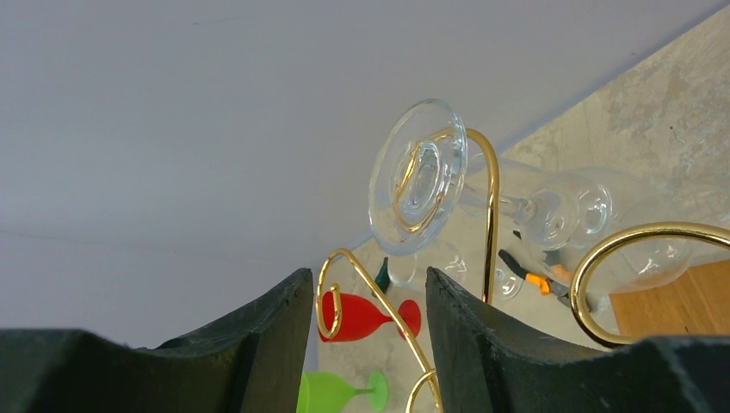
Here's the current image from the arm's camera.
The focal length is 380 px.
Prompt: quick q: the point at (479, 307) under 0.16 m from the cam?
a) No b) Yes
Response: b

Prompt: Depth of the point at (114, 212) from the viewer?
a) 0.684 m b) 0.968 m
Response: a

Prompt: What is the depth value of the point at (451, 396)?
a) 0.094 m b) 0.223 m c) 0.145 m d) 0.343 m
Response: a

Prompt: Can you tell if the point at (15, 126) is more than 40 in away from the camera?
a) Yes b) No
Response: b

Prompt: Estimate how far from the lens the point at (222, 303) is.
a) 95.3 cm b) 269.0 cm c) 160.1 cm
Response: a

